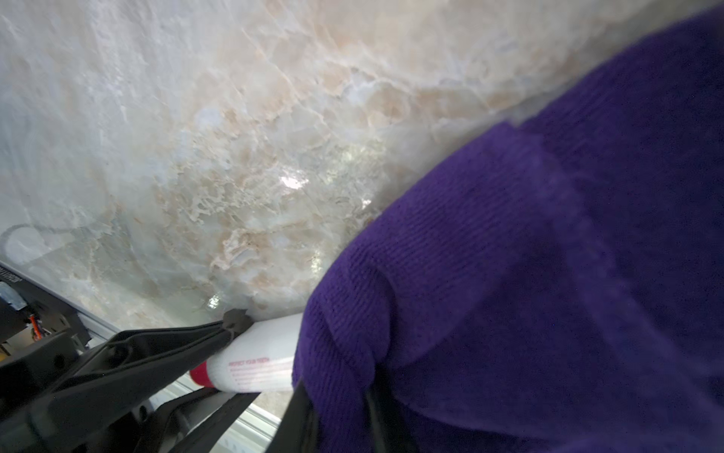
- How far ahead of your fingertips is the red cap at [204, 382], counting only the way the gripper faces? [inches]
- 1.2 inches
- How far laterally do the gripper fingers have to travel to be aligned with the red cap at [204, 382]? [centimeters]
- Left by 8.5 centimeters
